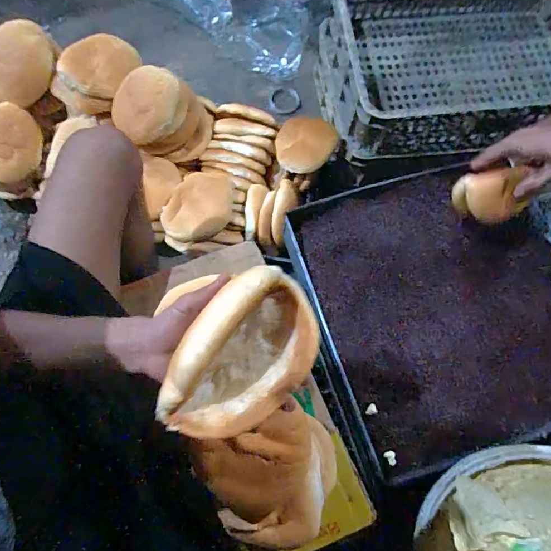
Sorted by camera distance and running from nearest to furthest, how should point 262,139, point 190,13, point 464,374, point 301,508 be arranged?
point 301,508 → point 464,374 → point 262,139 → point 190,13

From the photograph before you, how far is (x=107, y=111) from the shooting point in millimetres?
946

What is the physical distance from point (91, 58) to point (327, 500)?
3.313ft

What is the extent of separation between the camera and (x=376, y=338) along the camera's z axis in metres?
0.663

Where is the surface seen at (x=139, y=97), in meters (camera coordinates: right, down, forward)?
(-0.310, -0.399, 0.925)

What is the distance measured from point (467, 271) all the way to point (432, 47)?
0.795 meters

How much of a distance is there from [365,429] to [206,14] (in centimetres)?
134.4

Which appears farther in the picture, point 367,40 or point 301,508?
point 367,40

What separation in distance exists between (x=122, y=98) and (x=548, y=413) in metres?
1.045

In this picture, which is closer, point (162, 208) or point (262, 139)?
point (162, 208)

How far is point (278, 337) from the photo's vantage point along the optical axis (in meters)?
0.347

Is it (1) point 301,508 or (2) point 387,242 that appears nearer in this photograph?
(1) point 301,508

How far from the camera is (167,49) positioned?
1371 mm

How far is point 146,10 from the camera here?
1.387 m

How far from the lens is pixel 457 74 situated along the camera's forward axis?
118.6 cm

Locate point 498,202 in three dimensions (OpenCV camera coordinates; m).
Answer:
(0.340, -0.107, 0.639)

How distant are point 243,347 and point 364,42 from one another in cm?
112.7

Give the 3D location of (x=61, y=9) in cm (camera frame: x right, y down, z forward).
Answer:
(-76.0, -93.1, 144.7)

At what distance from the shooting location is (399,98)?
1.129 m

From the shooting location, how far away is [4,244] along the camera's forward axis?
41.32 inches

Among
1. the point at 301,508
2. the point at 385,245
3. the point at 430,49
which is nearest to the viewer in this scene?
the point at 301,508

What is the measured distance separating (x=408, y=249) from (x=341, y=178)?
1.505 ft

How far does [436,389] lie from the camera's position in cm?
63.2
